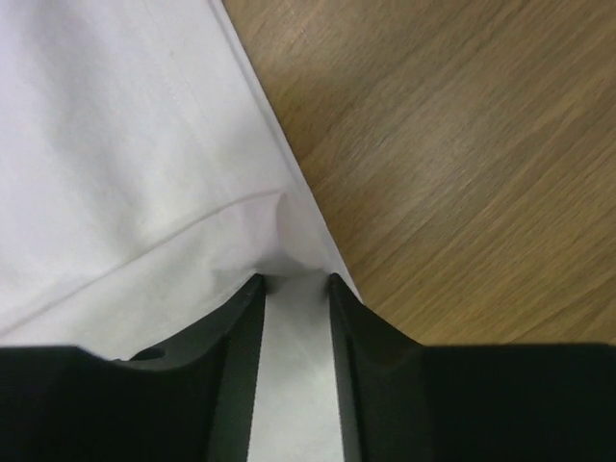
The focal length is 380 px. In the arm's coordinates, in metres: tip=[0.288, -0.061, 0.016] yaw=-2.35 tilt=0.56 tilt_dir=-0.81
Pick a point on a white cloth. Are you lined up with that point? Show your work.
White cloth: pixel (155, 188)
Going straight down, the gripper lands at: (295, 280)
Error right in the picture ≈ -0.049 m
Error up in the picture ≈ 0.038 m
Picture right, in the arm's axes = (cos(yaw), sin(yaw)) = (cos(-2.35), sin(-2.35)) = (-0.703, -0.711)
Picture up, in the arm's axes = (-sin(yaw), cos(yaw)) = (0.711, -0.703)
Move = error right × picture right + error up × picture up = -0.049 × (-0.703, -0.711) + 0.038 × (0.711, -0.703) = (0.061, 0.008) m
Target = tip + move = (0.288, -0.061) + (0.061, 0.008) = (0.349, -0.053) m
Length of the move = √(0.061² + 0.008²) = 0.062 m
Lined up (within 0.02 m)? 0.062 ≥ 0.02, so no
